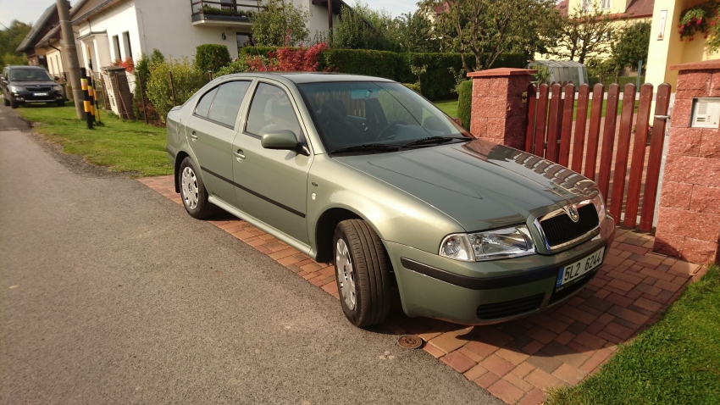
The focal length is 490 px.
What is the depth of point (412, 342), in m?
3.195
